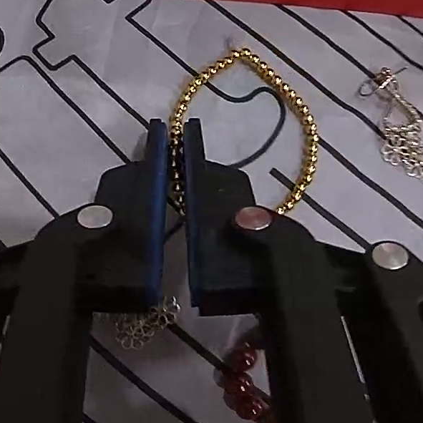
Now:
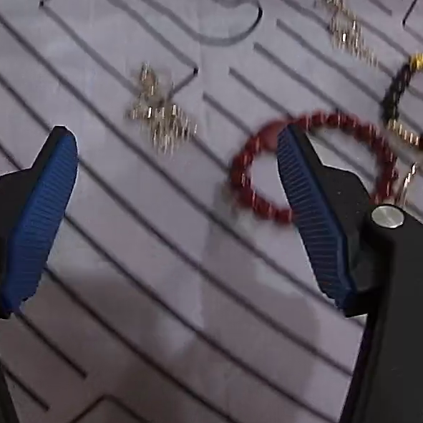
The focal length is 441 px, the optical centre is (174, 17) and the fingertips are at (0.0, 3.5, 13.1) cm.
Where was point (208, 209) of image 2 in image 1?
out of view
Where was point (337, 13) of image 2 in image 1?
[391, 107]
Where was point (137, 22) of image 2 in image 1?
[96, 137]
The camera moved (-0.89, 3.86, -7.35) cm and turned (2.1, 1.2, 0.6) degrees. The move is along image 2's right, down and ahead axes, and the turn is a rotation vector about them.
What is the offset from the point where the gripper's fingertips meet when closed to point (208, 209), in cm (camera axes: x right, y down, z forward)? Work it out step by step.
In image 1: out of view, so can't triangulate
Estimated depth ≈ 14.9 cm
Right of the camera ≈ 1.3 cm
Down from the camera ≈ 7.0 cm
Offset = (right, down, depth) - fingertips = (1.3, 7.0, 14.9) - (0.0, 3.5, 13.1) = (1.3, 3.5, 1.8) cm
Is that point where the fingertips would close? no
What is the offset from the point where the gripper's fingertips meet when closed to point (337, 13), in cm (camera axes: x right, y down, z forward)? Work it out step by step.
In image 1: (391, 107)
Lens distortion: large, but it mostly cancels out here
Corrected for the turn = (391, 107) rotated by (-2.1, -1.2, -0.6) degrees = (382, 121)
Disparity in y = 121 - 13 = 108 px
Pixels from centre = 121 - 17 = 104 px
Depth = (focal length · move down - pixels from centre · move ahead) / disparity = (441 · 3.86 - 104 · (-7.35)) / 108 = (1702.26 - (-764.4)) / 108 = 2466.66 / 108 = 22.8 cm
Right of the camera ≈ 8.9 cm
Down from the camera ≈ -0.2 cm
Offset = (right, down, depth) - fingertips = (8.9, -0.2, 22.8) - (0.0, 3.5, 13.1) = (8.9, -3.7, 9.7) cm
Is that point where the fingertips would close? no
